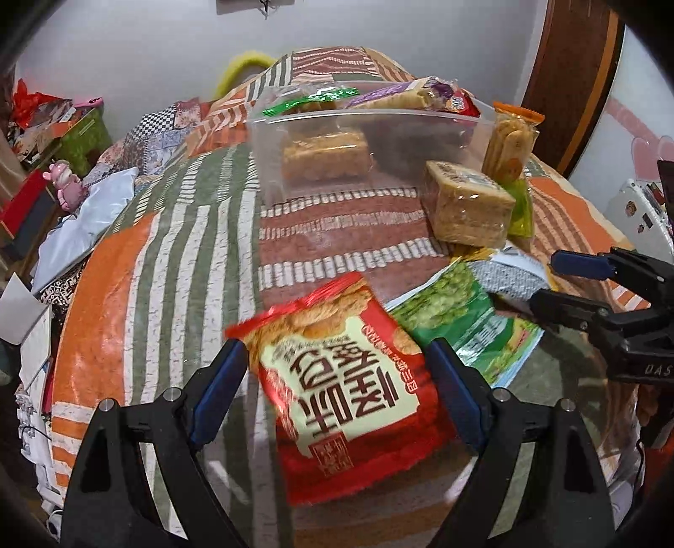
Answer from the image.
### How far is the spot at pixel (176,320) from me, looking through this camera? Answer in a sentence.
The photo places the spot at pixel (176,320) at a depth of 142 millimeters.

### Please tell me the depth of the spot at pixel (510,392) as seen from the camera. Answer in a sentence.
The estimated depth of the spot at pixel (510,392) from the camera is 65 millimeters.

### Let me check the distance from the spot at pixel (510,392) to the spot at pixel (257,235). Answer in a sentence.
A string stretched from the spot at pixel (510,392) to the spot at pixel (257,235) would measure 176 millimeters.

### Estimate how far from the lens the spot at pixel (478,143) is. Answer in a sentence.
Relative to the camera, the spot at pixel (478,143) sits at a depth of 182 millimeters.

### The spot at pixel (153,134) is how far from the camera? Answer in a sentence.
The depth at the spot at pixel (153,134) is 651 millimeters.

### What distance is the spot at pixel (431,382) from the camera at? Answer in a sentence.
From the viewpoint of this photo, the spot at pixel (431,382) is 93 millimeters away.

